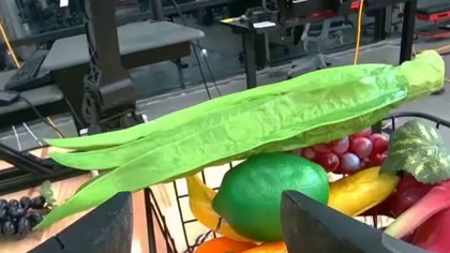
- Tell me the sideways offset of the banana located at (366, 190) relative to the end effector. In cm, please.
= right: 14
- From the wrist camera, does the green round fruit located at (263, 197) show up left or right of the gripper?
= right
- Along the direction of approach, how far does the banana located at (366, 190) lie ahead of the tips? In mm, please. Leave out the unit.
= 146
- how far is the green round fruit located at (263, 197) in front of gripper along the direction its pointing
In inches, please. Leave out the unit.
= 5
